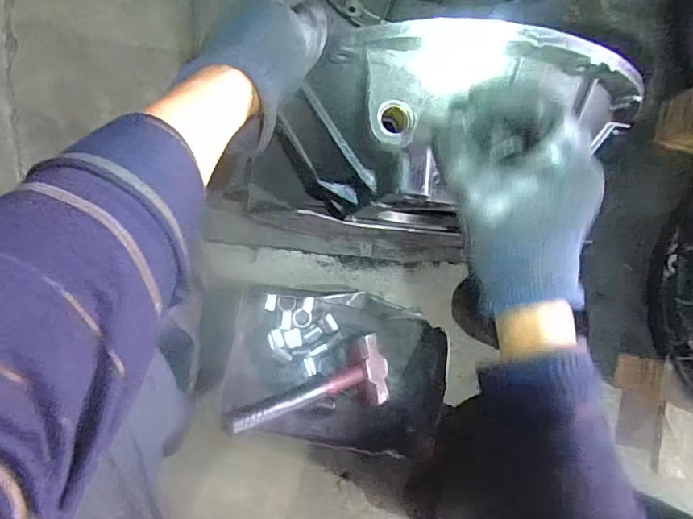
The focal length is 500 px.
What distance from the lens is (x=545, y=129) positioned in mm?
289

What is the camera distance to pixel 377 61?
399 millimetres

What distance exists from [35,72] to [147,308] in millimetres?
648

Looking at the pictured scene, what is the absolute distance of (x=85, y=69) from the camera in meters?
0.715

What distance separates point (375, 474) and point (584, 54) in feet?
1.985

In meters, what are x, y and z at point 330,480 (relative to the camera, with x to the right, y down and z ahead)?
(-0.023, 0.320, 0.727)

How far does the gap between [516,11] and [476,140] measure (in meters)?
0.592

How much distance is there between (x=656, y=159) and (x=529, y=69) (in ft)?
1.813

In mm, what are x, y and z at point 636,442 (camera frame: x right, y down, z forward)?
(434, 275, 753)

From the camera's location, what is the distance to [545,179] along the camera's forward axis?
284mm

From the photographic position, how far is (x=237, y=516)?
686 millimetres

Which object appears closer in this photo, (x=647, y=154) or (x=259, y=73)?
(x=259, y=73)

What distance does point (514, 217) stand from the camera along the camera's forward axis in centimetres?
28.5

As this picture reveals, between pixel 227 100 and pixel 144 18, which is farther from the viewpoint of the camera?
pixel 144 18

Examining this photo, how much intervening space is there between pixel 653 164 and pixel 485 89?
65.5 cm

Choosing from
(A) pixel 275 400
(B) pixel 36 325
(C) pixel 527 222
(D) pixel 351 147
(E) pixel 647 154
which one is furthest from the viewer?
(E) pixel 647 154

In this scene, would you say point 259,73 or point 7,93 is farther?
point 7,93

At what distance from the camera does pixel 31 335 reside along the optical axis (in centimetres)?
18.0

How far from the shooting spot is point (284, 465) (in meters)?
0.715

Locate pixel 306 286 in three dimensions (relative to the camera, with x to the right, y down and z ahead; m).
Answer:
(-0.059, 0.040, 0.745)

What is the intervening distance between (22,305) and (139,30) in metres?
0.675

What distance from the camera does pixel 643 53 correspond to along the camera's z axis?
33.05 inches

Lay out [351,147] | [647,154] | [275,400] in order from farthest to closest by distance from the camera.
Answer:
[647,154] → [275,400] → [351,147]
